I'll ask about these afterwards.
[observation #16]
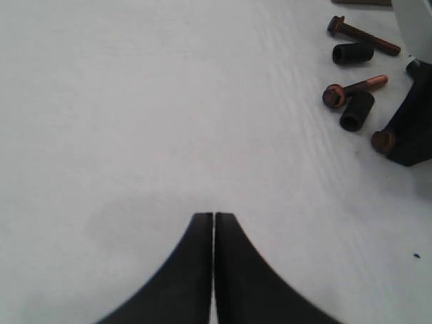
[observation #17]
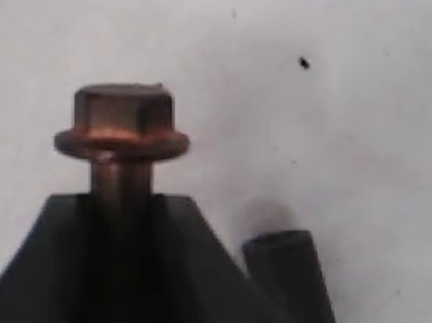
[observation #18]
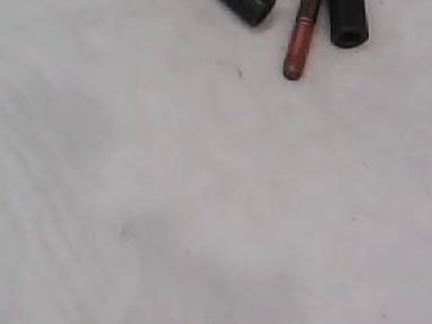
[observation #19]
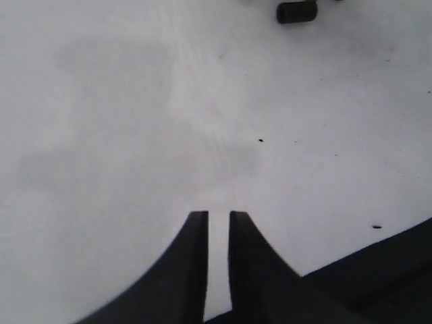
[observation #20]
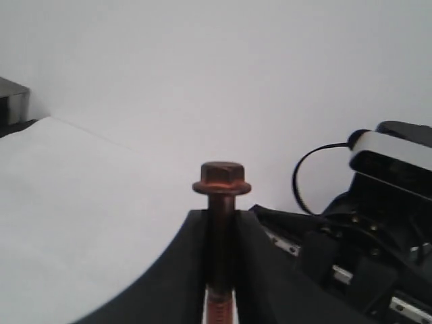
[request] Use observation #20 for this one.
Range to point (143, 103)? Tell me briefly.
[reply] 692 mm or so.
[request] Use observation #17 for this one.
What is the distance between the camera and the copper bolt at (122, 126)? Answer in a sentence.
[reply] It's 105 mm away.
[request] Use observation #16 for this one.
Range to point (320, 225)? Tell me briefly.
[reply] 247 mm from the camera.
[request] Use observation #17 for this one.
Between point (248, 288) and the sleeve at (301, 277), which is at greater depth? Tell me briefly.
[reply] Farther: the sleeve at (301, 277)
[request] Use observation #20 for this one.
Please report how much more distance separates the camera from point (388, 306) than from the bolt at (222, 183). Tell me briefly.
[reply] Looks like 89 mm.
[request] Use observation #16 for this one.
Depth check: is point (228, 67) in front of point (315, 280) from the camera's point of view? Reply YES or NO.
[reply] NO
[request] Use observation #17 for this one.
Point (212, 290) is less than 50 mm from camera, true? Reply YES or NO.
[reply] NO
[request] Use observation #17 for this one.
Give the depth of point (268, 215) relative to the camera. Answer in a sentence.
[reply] I'd estimate 199 mm.
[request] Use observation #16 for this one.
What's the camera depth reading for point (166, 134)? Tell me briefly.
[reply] Estimated at 272 mm.
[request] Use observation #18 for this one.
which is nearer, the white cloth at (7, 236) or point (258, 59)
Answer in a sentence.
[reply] It's the white cloth at (7, 236).
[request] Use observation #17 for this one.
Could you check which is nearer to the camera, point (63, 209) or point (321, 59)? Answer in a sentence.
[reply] That's point (63, 209).
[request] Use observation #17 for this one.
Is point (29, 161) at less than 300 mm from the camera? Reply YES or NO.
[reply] YES
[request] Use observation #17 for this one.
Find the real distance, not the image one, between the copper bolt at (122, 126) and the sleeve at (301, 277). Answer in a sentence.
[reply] The distance is about 91 mm.
